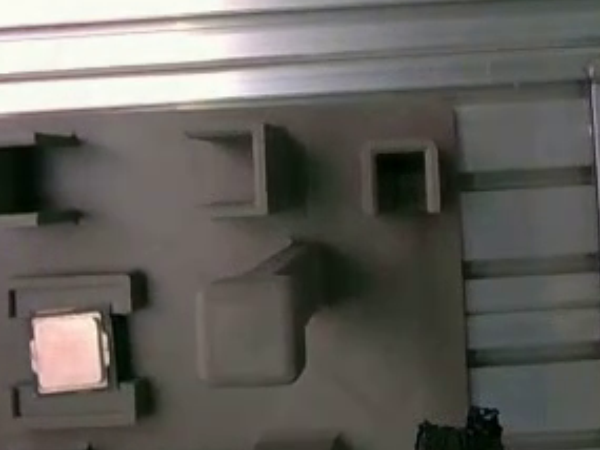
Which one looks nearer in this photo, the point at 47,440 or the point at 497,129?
the point at 497,129

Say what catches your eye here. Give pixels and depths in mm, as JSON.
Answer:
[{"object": "cpu", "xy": [68, 352], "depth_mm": 383}, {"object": "fixture", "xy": [371, 333], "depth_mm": 379}]

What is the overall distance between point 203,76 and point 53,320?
12.5 centimetres

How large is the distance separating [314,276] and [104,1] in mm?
162

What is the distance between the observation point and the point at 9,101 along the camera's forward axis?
40.1cm

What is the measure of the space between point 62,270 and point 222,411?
9.6cm

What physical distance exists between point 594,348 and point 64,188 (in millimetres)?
251

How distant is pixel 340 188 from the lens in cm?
37.7

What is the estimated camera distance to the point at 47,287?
38.7 centimetres

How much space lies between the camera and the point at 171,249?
388mm

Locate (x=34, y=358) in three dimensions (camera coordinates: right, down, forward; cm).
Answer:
(-11.3, 5.6, 38.5)

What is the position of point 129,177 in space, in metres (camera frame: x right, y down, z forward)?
(-0.076, -0.022, 0.389)

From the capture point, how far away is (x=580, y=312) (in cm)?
37.1

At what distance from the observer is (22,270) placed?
39.8 cm

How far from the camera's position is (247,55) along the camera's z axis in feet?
1.260

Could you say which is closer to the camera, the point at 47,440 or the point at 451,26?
the point at 451,26

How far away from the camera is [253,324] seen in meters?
0.241
